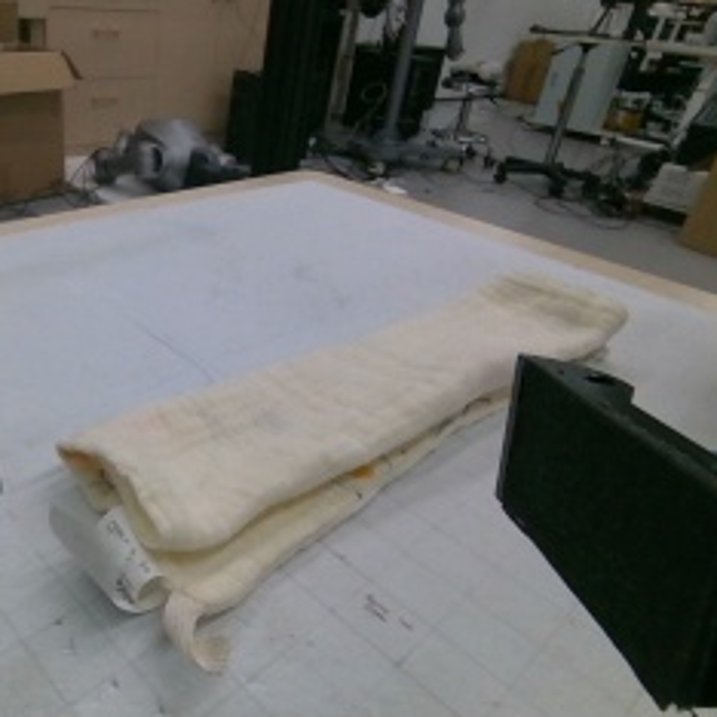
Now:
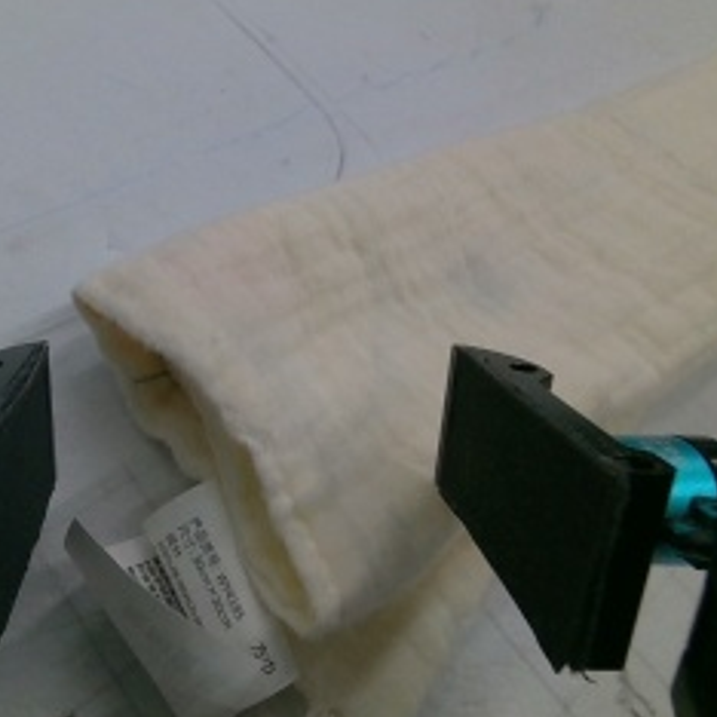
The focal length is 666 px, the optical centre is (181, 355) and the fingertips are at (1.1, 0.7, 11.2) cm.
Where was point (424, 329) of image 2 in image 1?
[239, 446]
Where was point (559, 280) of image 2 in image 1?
[314, 415]
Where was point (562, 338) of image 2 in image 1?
[310, 437]
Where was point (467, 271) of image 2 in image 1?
[264, 418]
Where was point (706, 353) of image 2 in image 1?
[396, 435]
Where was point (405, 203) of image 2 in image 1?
[228, 393]
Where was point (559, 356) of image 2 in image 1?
[306, 445]
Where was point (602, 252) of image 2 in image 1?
[339, 400]
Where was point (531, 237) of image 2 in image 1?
[301, 400]
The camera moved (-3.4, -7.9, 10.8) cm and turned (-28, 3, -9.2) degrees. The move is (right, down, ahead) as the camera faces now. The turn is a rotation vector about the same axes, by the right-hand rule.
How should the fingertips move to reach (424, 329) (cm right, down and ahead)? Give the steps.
Same point in image 1: (239, 446)
Lens distortion: small
Without the rotation = (239, 446) rotated by (28, -3, 9.2) degrees = (217, 117)
Shift in y = 117 - 329 = -212 px
Pixels from centre = 117 - 355 = -238 px
Depth = (focal length * move down - pixels from centre * move ahead) / shift = (666 * (-7.9) - (-238) * 10.8) / (-212) = (-5261.4 - (-2570.4)) / (-212) = -2691 / (-212) = 12.7 cm
Right of the camera = (x - centre x) * depth / focal length = (424 - 181) * 12.7 / 666 = 4.6 cm
Down from the camera = (y - centre y) * depth / focal length = (329 - 355) * 12.7 / 666 = -0.5 cm
From the fingertips = (right, down, depth) - fingertips = (4.6, -0.5, 12.7) - (1.1, 0.7, 11.2) = (3.5, -1.2, 1.5) cm
If I closed now, would that point be between the fingertips? no
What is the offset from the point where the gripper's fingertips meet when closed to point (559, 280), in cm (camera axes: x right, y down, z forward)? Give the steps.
Same point in image 1: (314, 415)
Lens distortion: small
Without the rotation = (314, 415) rotated by (28, -3, 9.2) degrees = (301, 97)
Shift in x = 301 - 559 = -258 px
Pixels from centre = 301 - 181 = 120 px
Depth = (focal length * move right - pixels from centre * move ahead) / shift = (666 * (-3.4) - 120 * 10.8) / (-258) = (-2264.4 - 1296) / (-258) = -3560.4 / (-258) = 13.8 cm
Right of the camera = (x - centre x) * depth / focal length = (559 - 181) * 13.8 / 666 = 7.8 cm
Down from the camera = (y - centre y) * depth / focal length = (280 - 355) * 13.8 / 666 = -1.6 cm
From the fingertips = (right, down, depth) - fingertips = (7.8, -1.6, 13.8) - (1.1, 0.7, 11.2) = (6.7, -2.3, 2.6) cm
If I closed now, would that point be between the fingertips? no
